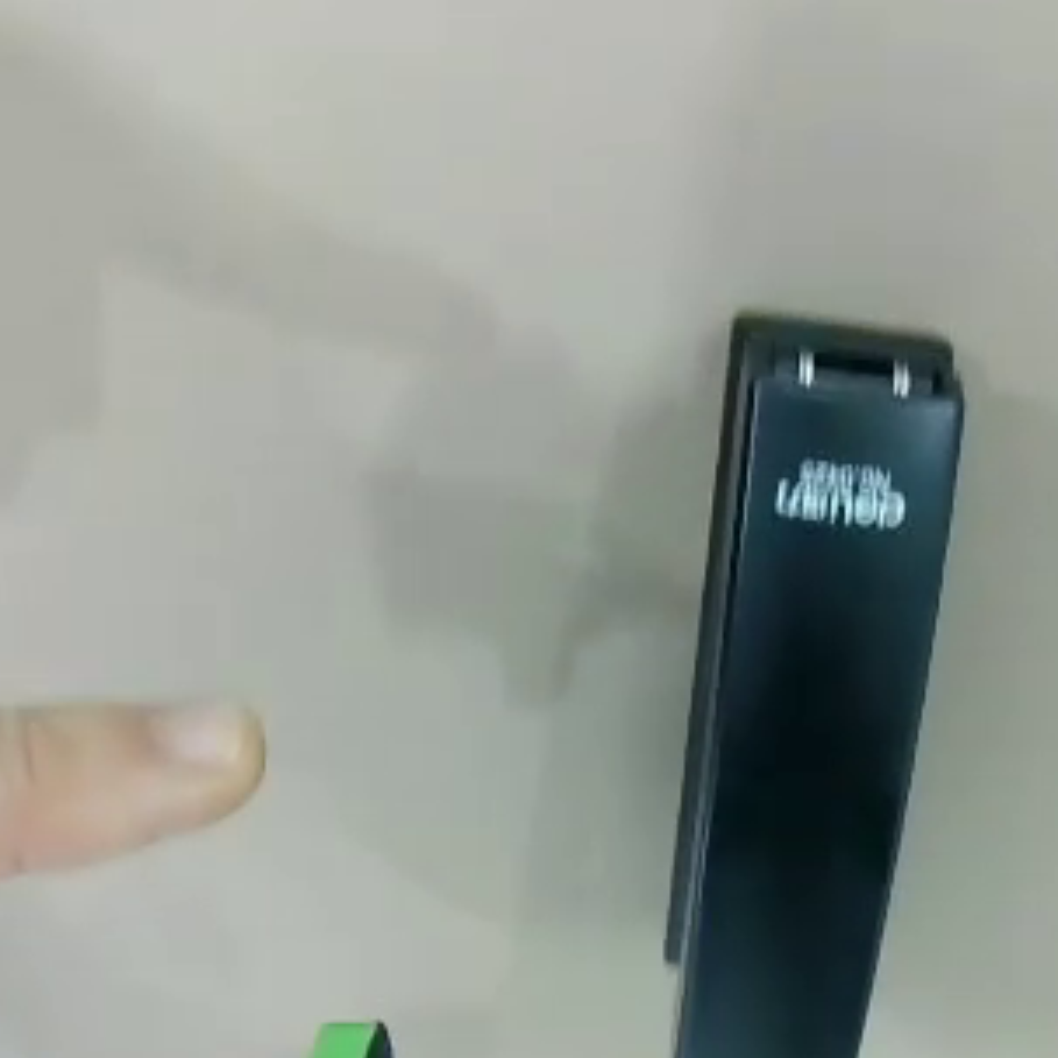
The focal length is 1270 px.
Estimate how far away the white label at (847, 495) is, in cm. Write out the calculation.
True size ≈ 1.6 cm
Edge pixels: (776, 490), (901, 500)
Size in pixels = √((901 - 776)² + (500 - 490)²) = 125 px
Distance = focal length × true size / size in pixels = 1270 × 1.6 / 125 = 16.3 cm
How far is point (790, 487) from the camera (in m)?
0.16
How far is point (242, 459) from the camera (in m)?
0.19
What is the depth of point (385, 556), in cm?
20.2
